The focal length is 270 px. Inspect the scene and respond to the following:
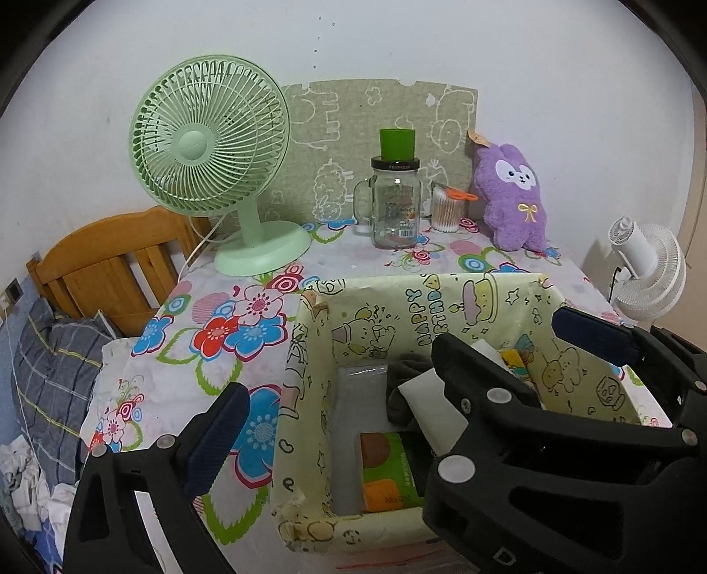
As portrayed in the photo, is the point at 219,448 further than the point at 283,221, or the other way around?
the point at 283,221

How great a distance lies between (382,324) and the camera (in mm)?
202

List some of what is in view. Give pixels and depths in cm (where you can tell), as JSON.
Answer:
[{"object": "purple bunny", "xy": [515, 198], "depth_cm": 37.9}, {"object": "flowery cloth", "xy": [185, 379], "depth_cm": 24.0}, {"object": "green packet", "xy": [389, 468], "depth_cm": 13.9}, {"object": "box", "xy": [309, 353], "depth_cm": 15.3}, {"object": "glass jar", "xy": [395, 205]}]

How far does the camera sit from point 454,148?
0.44 m

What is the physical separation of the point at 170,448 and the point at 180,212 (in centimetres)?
33.6

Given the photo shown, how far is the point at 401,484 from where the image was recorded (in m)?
0.13

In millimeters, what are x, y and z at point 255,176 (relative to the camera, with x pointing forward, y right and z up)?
(286, -122, 160)

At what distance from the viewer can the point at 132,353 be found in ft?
0.88

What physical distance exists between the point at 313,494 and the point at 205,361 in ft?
0.71

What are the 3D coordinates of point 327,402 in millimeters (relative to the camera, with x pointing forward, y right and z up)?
(175, -19, -63)

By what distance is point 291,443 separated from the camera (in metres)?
0.10

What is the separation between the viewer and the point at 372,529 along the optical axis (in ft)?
0.23

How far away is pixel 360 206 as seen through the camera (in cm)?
49.9

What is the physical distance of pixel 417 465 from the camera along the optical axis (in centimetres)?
14.0

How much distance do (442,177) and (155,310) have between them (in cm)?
80.3

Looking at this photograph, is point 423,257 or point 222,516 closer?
point 222,516

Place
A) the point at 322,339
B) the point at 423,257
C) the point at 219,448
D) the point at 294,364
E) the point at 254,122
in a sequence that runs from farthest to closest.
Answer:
the point at 423,257, the point at 254,122, the point at 322,339, the point at 294,364, the point at 219,448

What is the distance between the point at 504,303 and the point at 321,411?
0.523 ft
